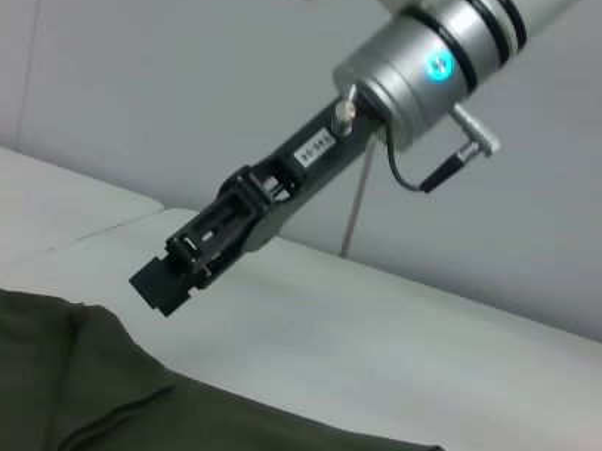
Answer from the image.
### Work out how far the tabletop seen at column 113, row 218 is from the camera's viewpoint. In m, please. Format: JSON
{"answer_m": 0.782}

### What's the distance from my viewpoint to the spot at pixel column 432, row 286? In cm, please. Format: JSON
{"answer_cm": 80.9}

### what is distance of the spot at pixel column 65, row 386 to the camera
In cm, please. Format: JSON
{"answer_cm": 47.0}

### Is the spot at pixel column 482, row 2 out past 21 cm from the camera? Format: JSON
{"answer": true}

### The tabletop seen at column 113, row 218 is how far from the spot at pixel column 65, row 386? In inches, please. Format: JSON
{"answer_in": 12.9}

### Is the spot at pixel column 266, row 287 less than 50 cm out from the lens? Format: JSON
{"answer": false}

